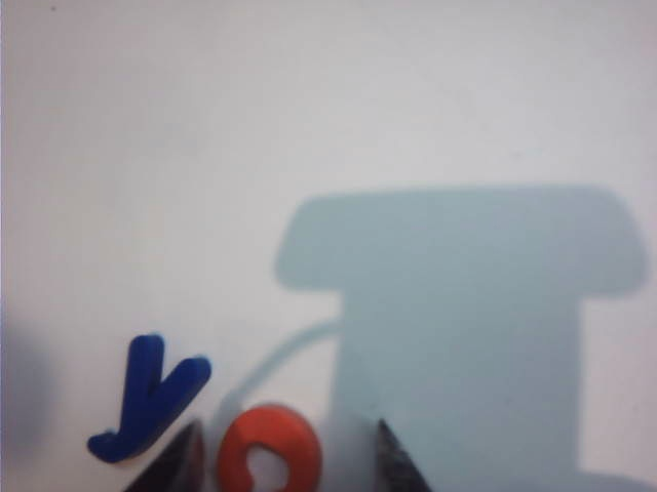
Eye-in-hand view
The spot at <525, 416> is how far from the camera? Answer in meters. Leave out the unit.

0.083

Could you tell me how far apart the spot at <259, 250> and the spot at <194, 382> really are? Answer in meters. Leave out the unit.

0.031

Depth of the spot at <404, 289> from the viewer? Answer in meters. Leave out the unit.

0.092

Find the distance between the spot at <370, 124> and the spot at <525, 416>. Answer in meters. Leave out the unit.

0.064

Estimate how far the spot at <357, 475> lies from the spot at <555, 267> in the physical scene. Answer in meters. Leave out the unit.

0.053

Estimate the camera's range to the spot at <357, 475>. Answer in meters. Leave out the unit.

0.089

